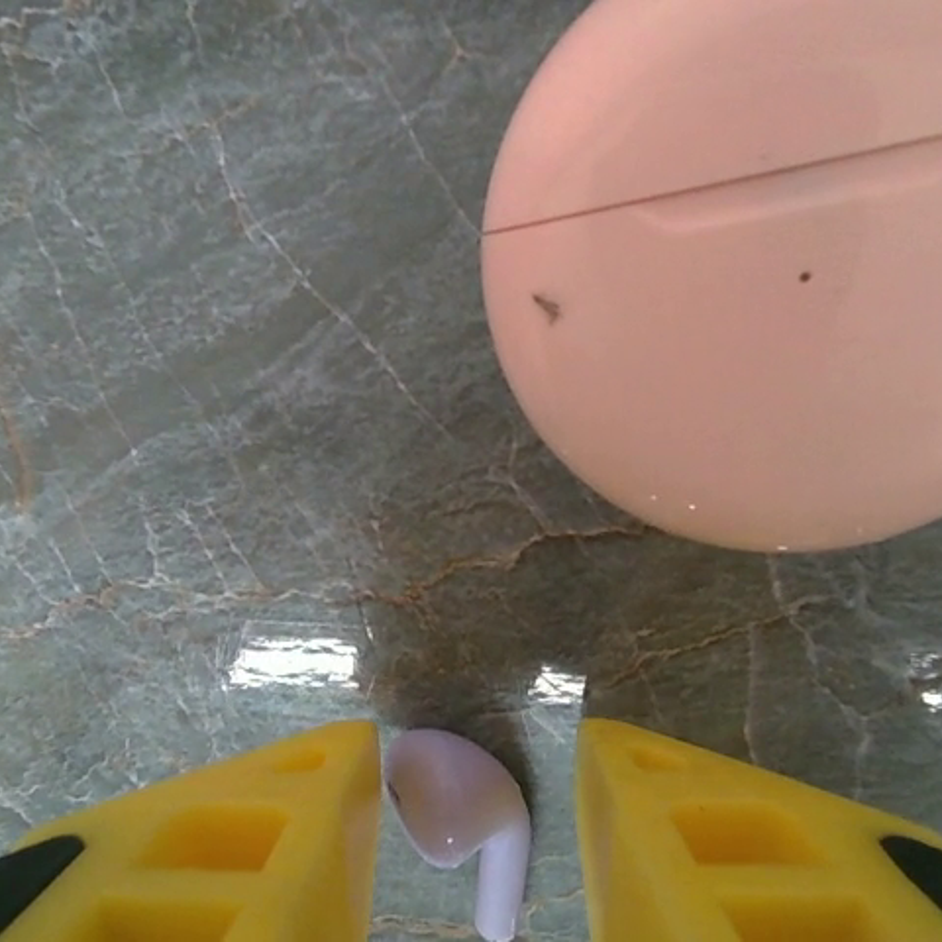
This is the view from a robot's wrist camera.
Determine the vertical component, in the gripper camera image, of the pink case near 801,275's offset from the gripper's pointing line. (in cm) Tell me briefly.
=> About 6.1 centimetres up.
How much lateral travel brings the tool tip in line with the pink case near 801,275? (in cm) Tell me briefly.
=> Roughly 2.3 centimetres to the right.
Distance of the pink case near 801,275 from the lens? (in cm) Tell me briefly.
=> Roughly 5.4 centimetres.
